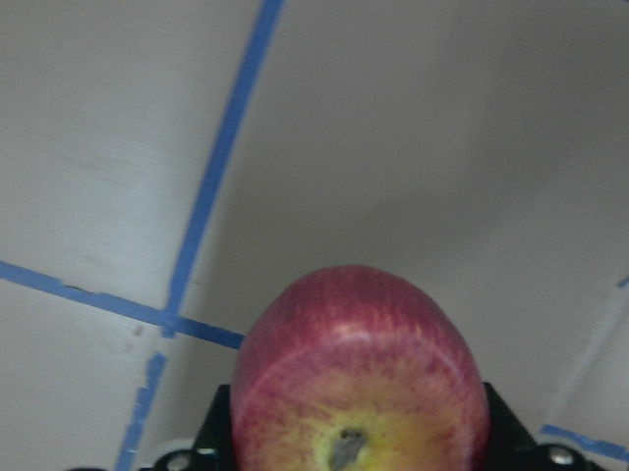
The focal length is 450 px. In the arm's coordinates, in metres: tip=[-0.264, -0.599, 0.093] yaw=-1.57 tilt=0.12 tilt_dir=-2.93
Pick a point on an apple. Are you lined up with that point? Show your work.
Apple: at (359, 373)
Where the gripper would land: (352, 400)
Offset right in the picture ≈ -0.001 m
Offset up in the picture ≈ 0.023 m
Picture right, in the arm's axes = (cos(yaw), sin(yaw)) = (cos(-1.57), sin(-1.57)) = (0.001, -1.000)
Picture up, in the arm's axes = (-sin(yaw), cos(yaw)) = (1.000, 0.001)
Move = offset right × picture right + offset up × picture up = -0.001 × (0.001, -1.000) + 0.023 × (1.000, 0.001) = (0.023, 0.001) m
Target = tip + move = (-0.264, -0.599) + (0.023, 0.001) = (-0.241, -0.598) m
Distance to move = √(0.023² + 0.001²) = 0.023 m
Lined up (within 0.02 m)? 0.023 ≥ 0.02, so no
